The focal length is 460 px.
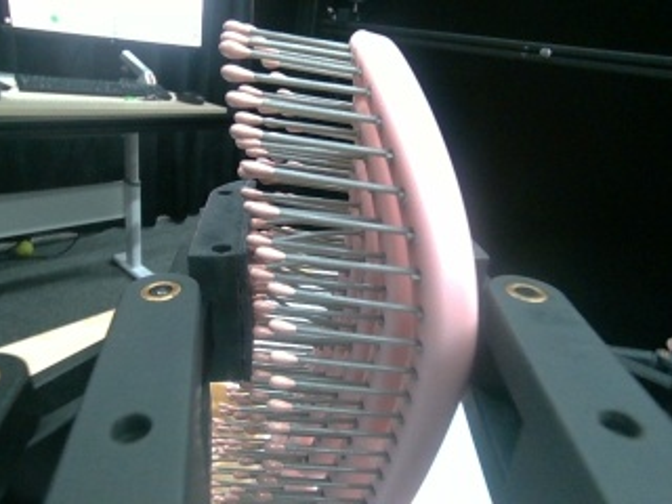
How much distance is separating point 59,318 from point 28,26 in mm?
931

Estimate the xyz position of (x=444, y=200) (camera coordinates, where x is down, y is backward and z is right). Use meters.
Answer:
(-0.009, -0.080, 0.018)

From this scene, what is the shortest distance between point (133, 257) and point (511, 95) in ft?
4.758

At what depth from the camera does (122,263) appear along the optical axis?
5.966 ft

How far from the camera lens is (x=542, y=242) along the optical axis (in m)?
1.109

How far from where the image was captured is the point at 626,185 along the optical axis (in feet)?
3.239

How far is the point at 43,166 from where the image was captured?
1.586 metres

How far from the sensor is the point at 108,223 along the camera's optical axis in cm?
207.5

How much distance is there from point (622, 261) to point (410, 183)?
3.593 ft

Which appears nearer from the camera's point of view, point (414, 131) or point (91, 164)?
point (414, 131)

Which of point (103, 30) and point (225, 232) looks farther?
point (103, 30)

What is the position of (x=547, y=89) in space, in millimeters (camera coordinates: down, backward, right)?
(-368, -1071, 472)

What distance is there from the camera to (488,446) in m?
0.077

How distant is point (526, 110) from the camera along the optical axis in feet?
3.614

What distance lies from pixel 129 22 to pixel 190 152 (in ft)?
2.743

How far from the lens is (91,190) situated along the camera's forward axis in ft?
5.226

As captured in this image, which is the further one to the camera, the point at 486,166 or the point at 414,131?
the point at 486,166

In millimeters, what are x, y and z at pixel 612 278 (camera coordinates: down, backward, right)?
(56, -1025, 585)

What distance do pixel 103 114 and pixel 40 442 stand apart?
1165mm

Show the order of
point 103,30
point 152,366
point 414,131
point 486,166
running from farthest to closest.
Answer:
1. point 103,30
2. point 486,166
3. point 414,131
4. point 152,366

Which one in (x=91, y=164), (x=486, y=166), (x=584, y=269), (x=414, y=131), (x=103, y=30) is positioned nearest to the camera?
(x=414, y=131)

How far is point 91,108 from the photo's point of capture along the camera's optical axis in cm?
108.6

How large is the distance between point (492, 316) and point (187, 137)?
2.309m
